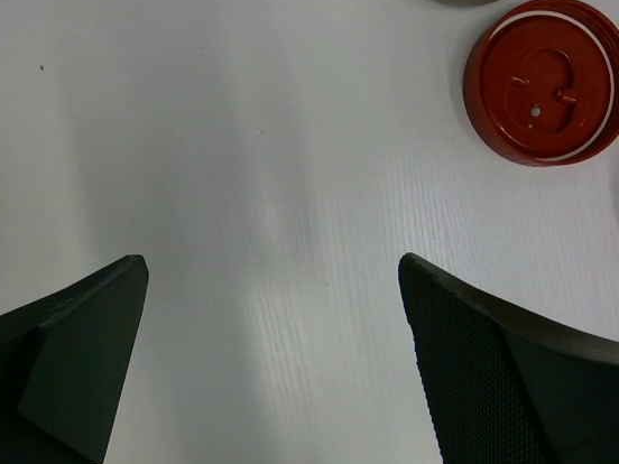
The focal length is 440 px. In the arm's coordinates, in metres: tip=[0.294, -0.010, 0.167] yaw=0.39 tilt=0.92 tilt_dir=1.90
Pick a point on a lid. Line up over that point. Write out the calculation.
Lid: pixel (543, 68)
Where the gripper would land: (254, 248)
Error right in the image ≈ 0.205 m
Error up in the image ≈ 0.126 m
Image right, in the arm's axes = (cos(yaw), sin(yaw)) = (cos(0.39), sin(0.39)) = (0.925, 0.380)
Image up, in the arm's axes = (-sin(yaw), cos(yaw)) = (-0.380, 0.925)
Move = error right × image right + error up × image up = 0.205 × (0.925, 0.380) + 0.126 × (-0.380, 0.925) = (0.142, 0.194) m
Goal = tip + move = (0.294, -0.010) + (0.142, 0.194) = (0.436, 0.184) m
Distance to move = √(0.142² + 0.194²) = 0.240 m
Lined up to begin with (within 0.02 m)? 0.240 ≥ 0.02, so no
